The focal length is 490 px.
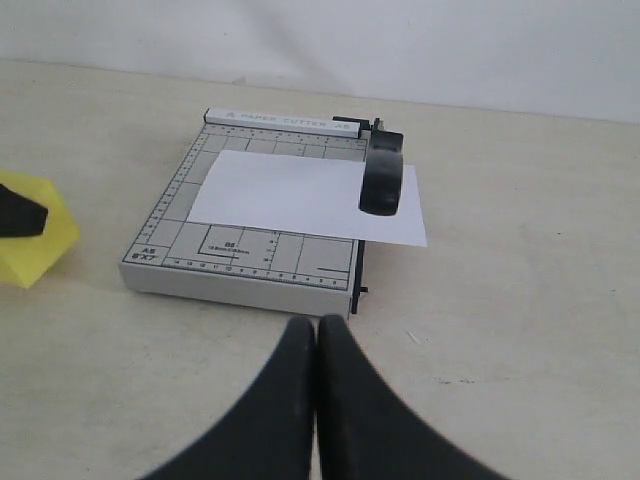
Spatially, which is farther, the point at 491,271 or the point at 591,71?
the point at 591,71

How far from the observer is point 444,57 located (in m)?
0.60

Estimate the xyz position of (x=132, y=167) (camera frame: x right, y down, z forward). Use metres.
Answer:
(-0.200, -0.055, 0.533)

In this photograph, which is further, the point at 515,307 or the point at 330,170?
the point at 330,170

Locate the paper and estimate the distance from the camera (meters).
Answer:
(291, 195), 0.441 meters

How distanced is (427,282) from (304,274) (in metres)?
0.11

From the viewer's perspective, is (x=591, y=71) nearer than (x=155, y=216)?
No

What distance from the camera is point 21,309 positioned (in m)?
0.39

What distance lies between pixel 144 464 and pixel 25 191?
0.715 ft

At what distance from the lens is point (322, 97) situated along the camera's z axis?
66.0cm

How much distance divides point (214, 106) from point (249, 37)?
98 mm

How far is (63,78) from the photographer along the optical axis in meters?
0.69

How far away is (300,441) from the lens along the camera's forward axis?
68 mm

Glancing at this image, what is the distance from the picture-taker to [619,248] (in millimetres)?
452

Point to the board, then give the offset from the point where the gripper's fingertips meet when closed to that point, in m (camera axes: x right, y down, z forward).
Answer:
(250, 254), offset (-0.053, -0.004, 0.265)

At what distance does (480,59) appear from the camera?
59.8cm

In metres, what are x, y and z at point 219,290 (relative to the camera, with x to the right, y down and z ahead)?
(-0.076, 0.055, 0.379)

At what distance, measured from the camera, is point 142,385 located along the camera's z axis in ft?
1.12

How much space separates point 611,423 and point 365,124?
0.34 m
